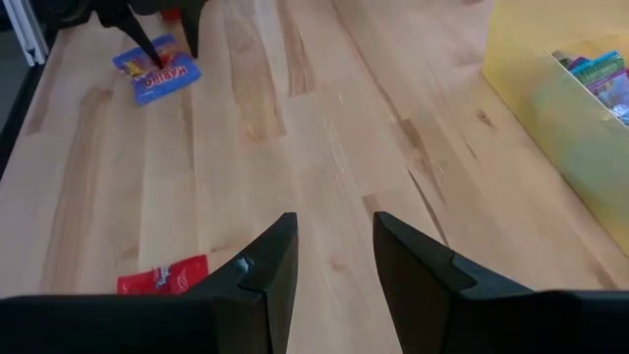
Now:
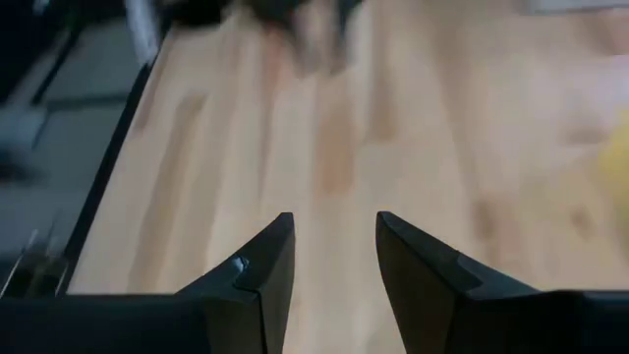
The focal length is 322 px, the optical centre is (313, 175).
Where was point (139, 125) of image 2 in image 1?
[33, 124]
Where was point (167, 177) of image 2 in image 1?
[78, 165]
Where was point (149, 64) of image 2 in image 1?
[40, 66]
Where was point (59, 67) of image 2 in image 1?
out of view
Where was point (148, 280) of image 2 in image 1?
[67, 272]
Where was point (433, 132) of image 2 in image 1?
[349, 76]
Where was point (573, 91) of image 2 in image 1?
[452, 31]
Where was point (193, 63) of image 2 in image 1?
[94, 59]
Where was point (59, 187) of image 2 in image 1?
out of view
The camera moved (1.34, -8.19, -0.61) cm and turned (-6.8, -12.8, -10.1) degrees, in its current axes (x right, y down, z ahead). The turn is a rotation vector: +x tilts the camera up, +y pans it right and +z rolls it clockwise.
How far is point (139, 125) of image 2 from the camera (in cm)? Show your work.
In image 1: (33, 124)
Lens distortion: small
Without the rotation = (33, 124) rotated by (6.8, 12.8, 10.1) degrees = (148, 57)
Shift in y = 57 − 125 = -68 px
Pixels from centre = 57 − 175 = -118 px
Depth = (focal length × move down − pixels from centre × move ahead) / shift = (322 × (-8.19) − (-118) × (-0.61)) / (-68) = (-2637.18 − 71.98) / (-68) = -2709.16 / (-68) = 39.8 cm
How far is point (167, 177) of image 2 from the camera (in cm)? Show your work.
In image 1: (78, 165)
Lens distortion: small
Without the rotation = (78, 165) rotated by (6.8, 12.8, 10.1) degrees = (179, 99)
Shift in y = 99 − 177 = -78 px
Pixels from centre = 99 − 175 = -76 px
Depth = (focal length × move down − pixels from centre × move ahead) / shift = (322 × (-8.19) − (-76) × (-0.61)) / (-78) = (-2637.18 − 46.36) / (-78) = -2683.54 / (-78) = 34.4 cm
